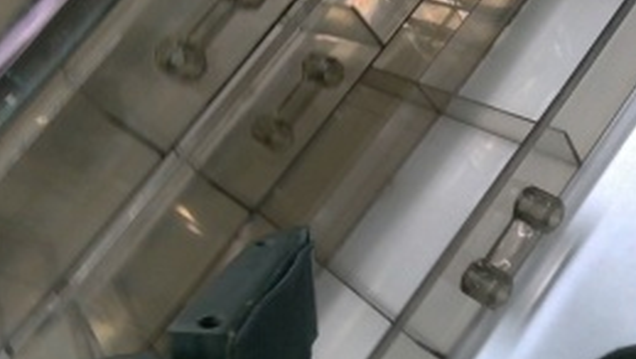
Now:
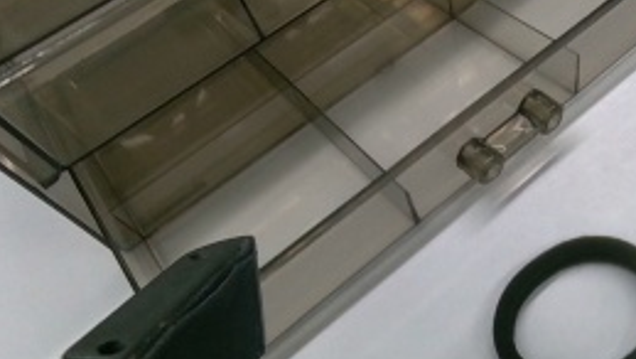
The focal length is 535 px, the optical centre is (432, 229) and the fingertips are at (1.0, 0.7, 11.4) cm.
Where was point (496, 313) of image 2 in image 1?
out of view
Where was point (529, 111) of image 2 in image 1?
[526, 214]
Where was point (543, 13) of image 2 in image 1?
[526, 85]
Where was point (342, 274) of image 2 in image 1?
out of view
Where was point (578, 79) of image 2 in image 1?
[576, 153]
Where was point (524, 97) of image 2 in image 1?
[516, 198]
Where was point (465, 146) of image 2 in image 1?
[466, 273]
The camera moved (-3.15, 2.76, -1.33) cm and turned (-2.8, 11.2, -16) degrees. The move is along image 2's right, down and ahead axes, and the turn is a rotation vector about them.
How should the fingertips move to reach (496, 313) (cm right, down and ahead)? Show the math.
Match in image 1: out of view, so can't triangulate
Estimated depth: about 14.4 cm
Right of the camera = (x - centre x) * depth / focal length = (496 - 432) * 14.4 / 535 = 1.7 cm
Down from the camera = (y - centre y) * depth / focal length = (313 - 229) * 14.4 / 535 = 2.3 cm
Offset = (right, down, depth) - fingertips = (1.7, 2.3, 14.4) - (1.0, 0.7, 11.4) = (0.7, 1.6, 3.0) cm
Between the fingers? no
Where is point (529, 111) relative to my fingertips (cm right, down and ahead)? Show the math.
Match in image 1: (526, 214)
Lens distortion: small
Without the rotation = (526, 214) rotated by (2.8, -11.2, 16) degrees = (426, 200)
Shift in x = 426 - 529 = -103 px
Pixels from centre = 426 - 432 = -6 px
Depth = (focal length * move right - pixels from centre * move ahead) / shift = (535 * (-3.15) - (-6) * (-1.33)) / (-103) = (-1685.25 - 7.98) / (-103) = -1693.23 / (-103) = 16.4 cm
Right of the camera = (x - centre x) * depth / focal length = (529 - 432) * 16.4 / 535 = 3.0 cm
Down from the camera = (y - centre y) * depth / focal length = (111 - 229) * 16.4 / 535 = -3.6 cm
Offset = (right, down, depth) - fingertips = (3.0, -3.6, 16.4) - (1.0, 0.7, 11.4) = (2.0, -4.3, 5.0) cm
Between the fingers? no
